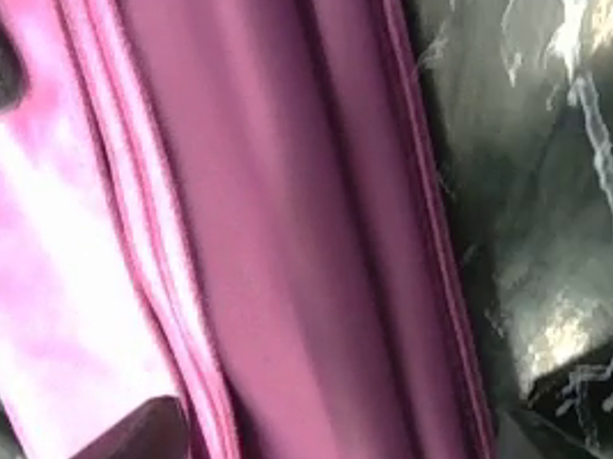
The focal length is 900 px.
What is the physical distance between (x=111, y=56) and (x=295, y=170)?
46 mm

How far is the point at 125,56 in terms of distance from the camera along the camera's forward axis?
0.512ft

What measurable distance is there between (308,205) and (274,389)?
0.051m

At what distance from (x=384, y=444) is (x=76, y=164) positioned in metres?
0.087

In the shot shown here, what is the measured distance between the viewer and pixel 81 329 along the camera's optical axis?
218 mm

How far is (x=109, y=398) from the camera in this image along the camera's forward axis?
0.729 ft

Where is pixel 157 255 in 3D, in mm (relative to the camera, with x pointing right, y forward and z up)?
(-29, 179, -5)

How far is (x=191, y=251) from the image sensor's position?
0.171 metres

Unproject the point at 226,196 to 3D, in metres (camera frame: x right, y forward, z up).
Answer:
(-0.014, 0.155, 0.005)

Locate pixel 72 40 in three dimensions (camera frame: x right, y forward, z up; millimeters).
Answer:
(-42, 167, 34)

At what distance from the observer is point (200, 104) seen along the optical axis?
150 mm

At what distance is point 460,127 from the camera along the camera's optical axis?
0.127 metres

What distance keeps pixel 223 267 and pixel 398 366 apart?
3.9cm

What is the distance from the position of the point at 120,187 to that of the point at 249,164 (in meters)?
0.043

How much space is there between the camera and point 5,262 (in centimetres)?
22.7

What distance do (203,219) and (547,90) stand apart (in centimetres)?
7.2

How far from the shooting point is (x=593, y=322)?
12.7cm

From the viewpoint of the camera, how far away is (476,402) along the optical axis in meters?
0.147
